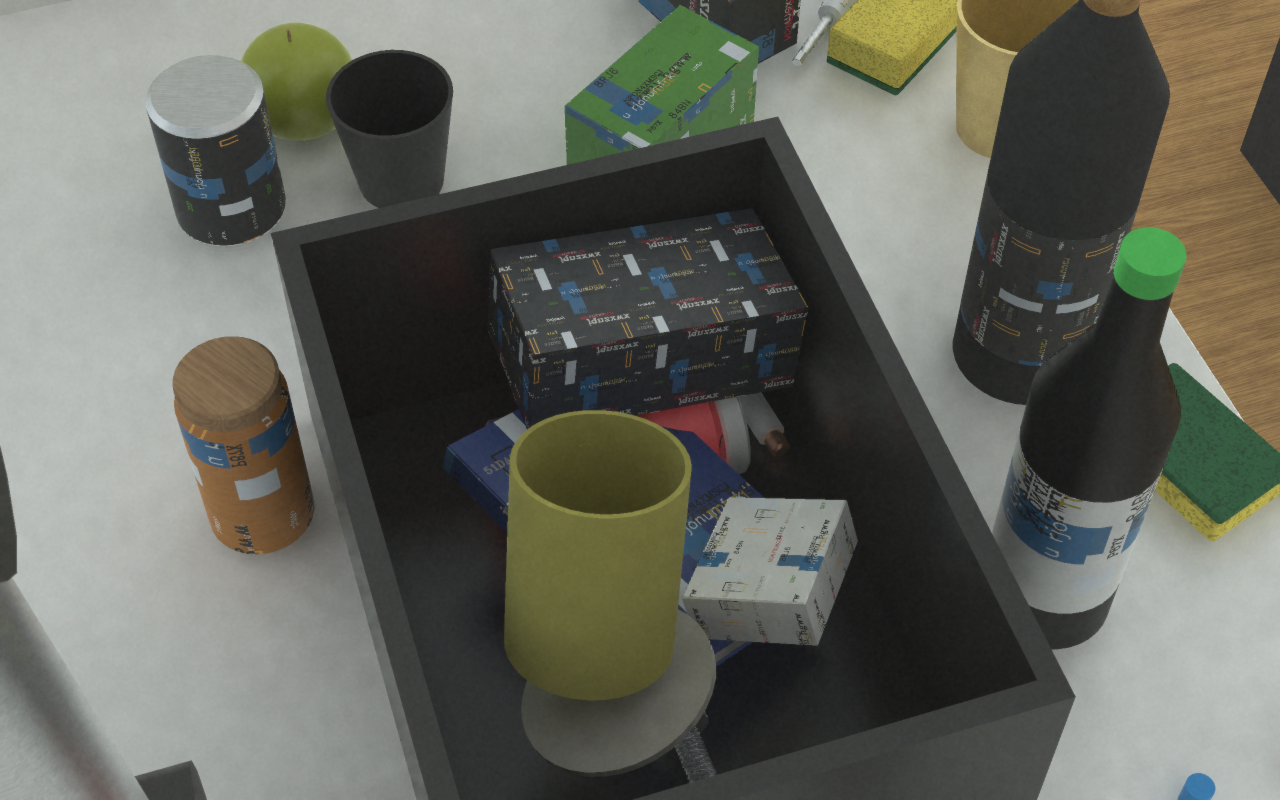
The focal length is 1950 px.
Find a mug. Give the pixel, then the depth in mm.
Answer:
(594, 566), 906 mm

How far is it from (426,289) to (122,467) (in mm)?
226

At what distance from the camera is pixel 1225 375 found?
2.397 meters

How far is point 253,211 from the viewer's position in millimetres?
1283

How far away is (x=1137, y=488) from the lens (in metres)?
0.998

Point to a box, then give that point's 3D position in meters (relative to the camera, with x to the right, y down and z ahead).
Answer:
(772, 570), at (0.068, 0.088, 1.007)

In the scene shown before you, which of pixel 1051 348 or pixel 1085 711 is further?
pixel 1051 348

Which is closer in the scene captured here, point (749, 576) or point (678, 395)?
point (749, 576)

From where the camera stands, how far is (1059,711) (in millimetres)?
919

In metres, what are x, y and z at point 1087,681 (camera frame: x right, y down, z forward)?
(0.254, 0.160, 1.108)

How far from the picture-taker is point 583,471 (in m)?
0.978

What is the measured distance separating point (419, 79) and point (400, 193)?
0.078 meters

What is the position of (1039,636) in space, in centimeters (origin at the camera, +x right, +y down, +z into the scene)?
(19.0, 11.3, 93.0)

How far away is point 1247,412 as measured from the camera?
7.752ft

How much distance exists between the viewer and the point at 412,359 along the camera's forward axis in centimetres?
118.7

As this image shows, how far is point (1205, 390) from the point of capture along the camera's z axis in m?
1.202

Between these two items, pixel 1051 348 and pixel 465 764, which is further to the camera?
pixel 1051 348

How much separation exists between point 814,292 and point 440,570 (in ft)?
0.894

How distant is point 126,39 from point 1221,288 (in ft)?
5.050
